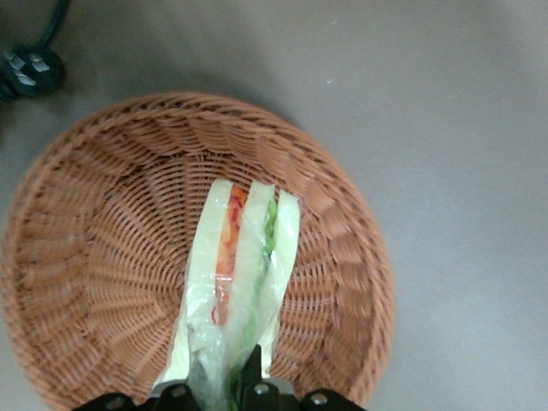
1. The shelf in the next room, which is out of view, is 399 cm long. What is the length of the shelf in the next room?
399 cm
2. Straight-line distance, the sandwich at x=242, y=270 to the spot at pixel x=163, y=158?
Approximately 17.3 cm.
3. ok so the spot at pixel x=200, y=281 and the spot at pixel x=94, y=383, which one is further away from the camera in this shot
The spot at pixel x=94, y=383.
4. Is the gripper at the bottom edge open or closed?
Its jaws are mostly out of view or hidden, so it isn't clear whether it is open or closed.
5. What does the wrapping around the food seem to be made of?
It seems to be made of clear plastic.
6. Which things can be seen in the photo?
A wrapped sandwich, a round woven basket, a black gripper and a dark object with a cable are on or above a grey surface.
